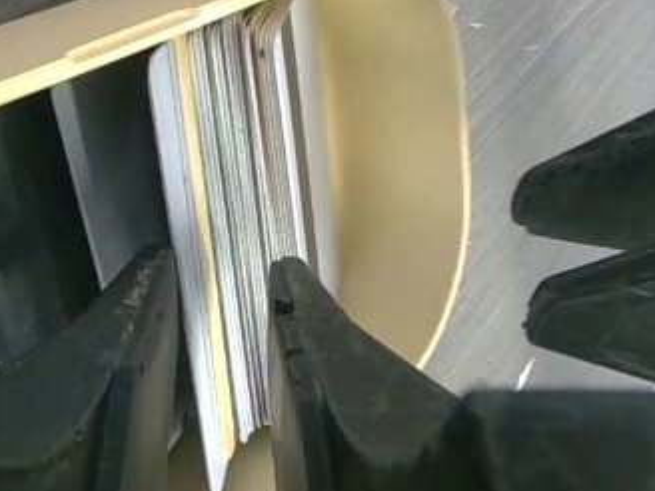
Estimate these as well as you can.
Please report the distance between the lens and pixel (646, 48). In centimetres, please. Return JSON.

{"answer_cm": 45.2}

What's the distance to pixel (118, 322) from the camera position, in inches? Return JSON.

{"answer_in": 4.1}

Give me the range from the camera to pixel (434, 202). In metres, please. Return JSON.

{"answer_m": 0.216}

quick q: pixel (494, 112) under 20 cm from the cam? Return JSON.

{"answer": false}

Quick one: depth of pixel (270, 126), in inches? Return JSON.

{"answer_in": 6.7}

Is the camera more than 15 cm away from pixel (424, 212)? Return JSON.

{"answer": true}

